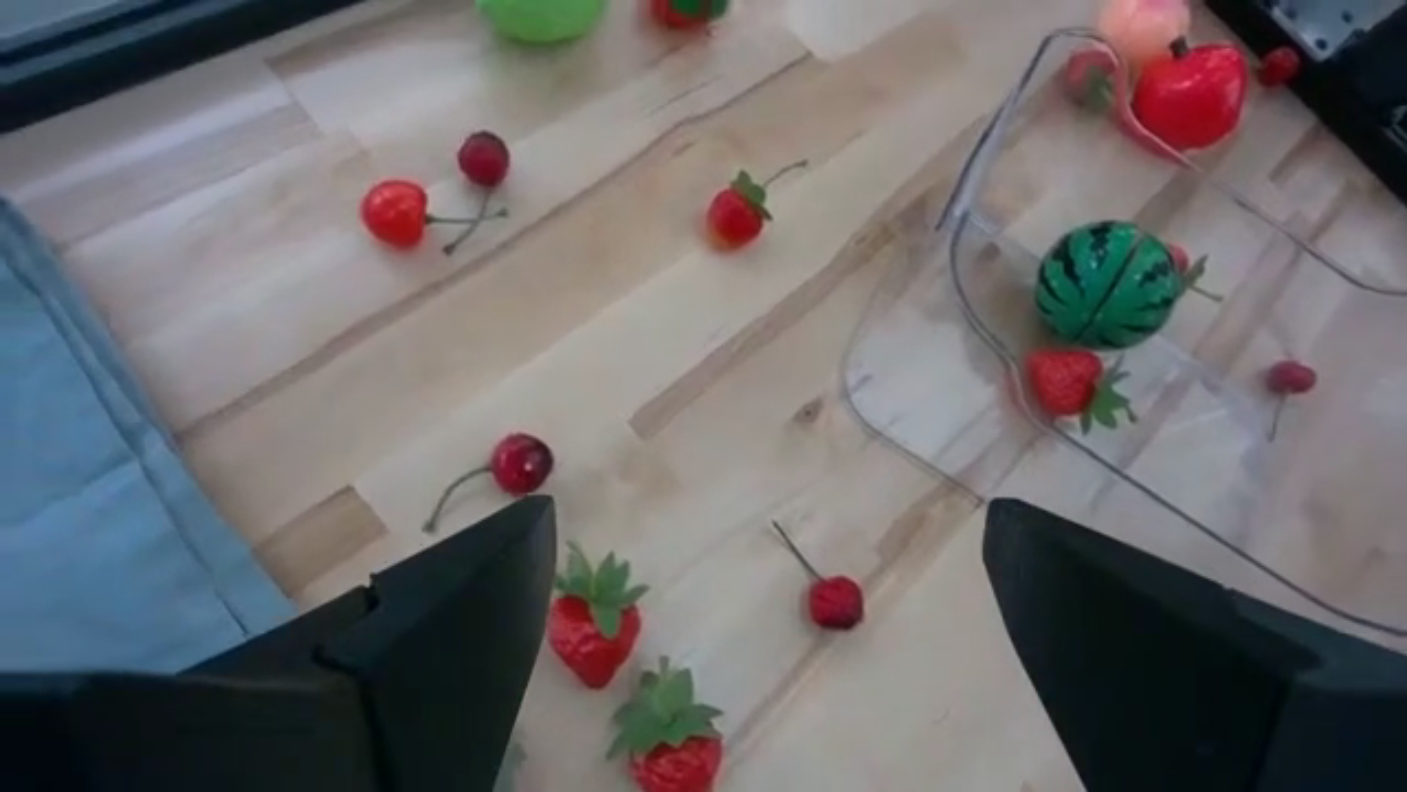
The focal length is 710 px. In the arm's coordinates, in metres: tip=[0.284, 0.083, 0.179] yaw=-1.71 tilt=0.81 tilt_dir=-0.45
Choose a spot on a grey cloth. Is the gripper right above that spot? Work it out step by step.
Grey cloth: pixel (91, 507)
Going straight down, the gripper lands at: (608, 624)
Offset right in the image ≈ -0.164 m
Offset up in the image ≈ 0.032 m
Image right, in the arm's axes = (cos(yaw), sin(yaw)) = (cos(-1.71), sin(-1.71)) = (-0.139, -0.990)
Image up, in the arm's axes = (-sin(yaw), cos(yaw)) = (0.990, -0.139)
Move = offset right × image right + offset up × image up = -0.164 × (-0.139, -0.990) + 0.032 × (0.990, -0.139) = (0.054, 0.158) m
Goal = tip + move = (0.284, 0.083) + (0.054, 0.158) = (0.338, 0.241) m
Distance to move = √(0.054² + 0.158²) = 0.167 m
Lined up (within 0.02 m)? 0.167 ≥ 0.02, so no
